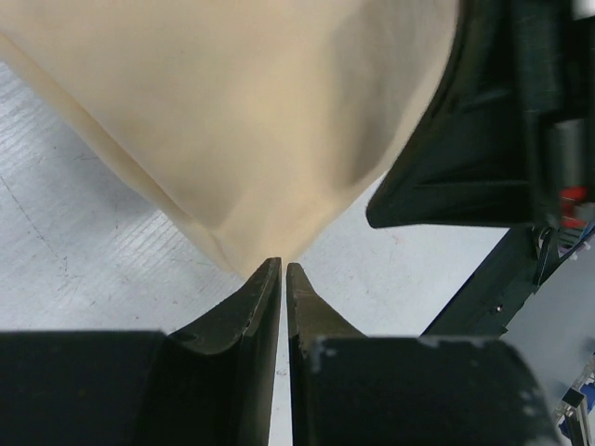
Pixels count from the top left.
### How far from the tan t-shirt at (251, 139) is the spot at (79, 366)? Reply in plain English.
Straight-line distance, the spot at (79, 366) to the tan t-shirt at (251, 139): 189 mm.

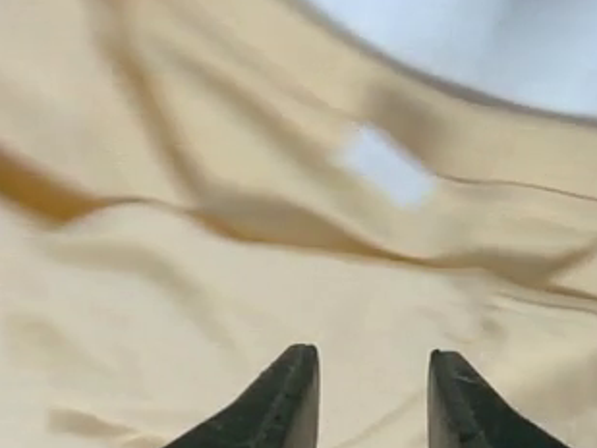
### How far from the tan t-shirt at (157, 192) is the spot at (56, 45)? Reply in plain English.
Straight-line distance, the spot at (56, 45) to the tan t-shirt at (157, 192): 54 mm.

